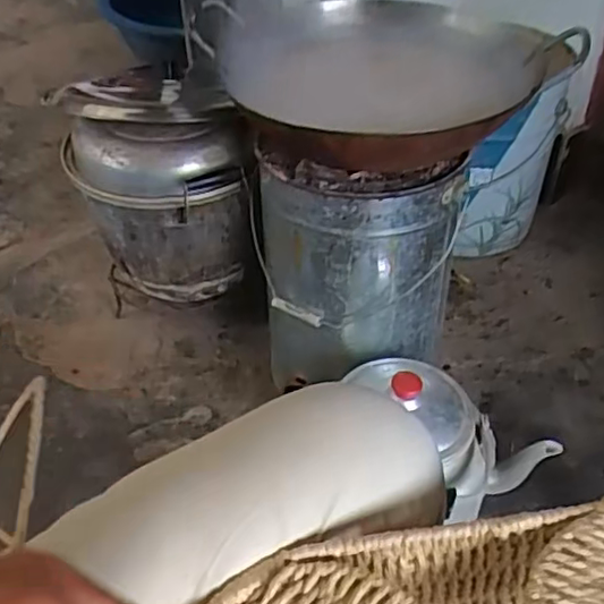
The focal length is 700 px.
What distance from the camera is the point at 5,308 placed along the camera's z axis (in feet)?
3.770

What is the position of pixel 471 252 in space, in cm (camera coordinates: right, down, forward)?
(29.9, -8.8, 124.7)

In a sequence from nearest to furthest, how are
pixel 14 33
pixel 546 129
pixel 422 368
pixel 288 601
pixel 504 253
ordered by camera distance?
pixel 288 601 → pixel 422 368 → pixel 546 129 → pixel 504 253 → pixel 14 33

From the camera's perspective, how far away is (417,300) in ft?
2.835

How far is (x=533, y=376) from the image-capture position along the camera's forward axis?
1050mm

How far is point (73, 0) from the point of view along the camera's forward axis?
2.226 metres

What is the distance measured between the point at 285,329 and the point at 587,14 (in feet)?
2.813

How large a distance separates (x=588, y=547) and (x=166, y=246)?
0.760 m

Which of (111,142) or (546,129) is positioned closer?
(111,142)

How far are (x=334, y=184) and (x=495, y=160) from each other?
1.568 feet

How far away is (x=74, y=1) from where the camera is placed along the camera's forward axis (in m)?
2.206

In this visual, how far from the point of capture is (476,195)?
3.861 feet

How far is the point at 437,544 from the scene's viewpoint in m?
0.335

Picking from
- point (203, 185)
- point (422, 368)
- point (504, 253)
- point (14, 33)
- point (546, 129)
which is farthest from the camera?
point (14, 33)

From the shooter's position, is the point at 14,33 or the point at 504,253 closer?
the point at 504,253

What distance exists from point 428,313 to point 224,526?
1.958 feet

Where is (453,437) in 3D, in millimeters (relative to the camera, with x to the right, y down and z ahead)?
(163, 146, 762)

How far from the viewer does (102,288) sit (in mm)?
1189

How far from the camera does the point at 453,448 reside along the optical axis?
2.496 feet

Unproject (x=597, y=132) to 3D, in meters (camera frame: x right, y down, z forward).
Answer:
(0.563, -0.324, 1.350)

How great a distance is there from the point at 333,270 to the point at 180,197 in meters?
0.229

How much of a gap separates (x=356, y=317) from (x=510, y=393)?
1.060 feet

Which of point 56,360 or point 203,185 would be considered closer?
point 203,185
